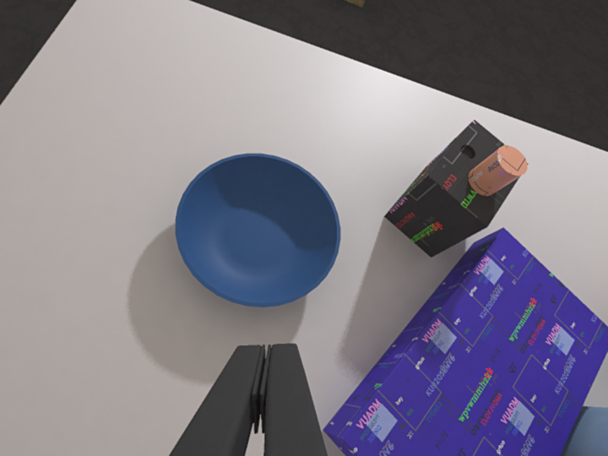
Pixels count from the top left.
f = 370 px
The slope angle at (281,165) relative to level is 60 deg.
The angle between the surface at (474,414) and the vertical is 90 deg.
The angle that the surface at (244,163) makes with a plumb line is 30 deg.
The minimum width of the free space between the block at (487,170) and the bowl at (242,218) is 0.06 meters.
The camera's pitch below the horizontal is 64 deg.
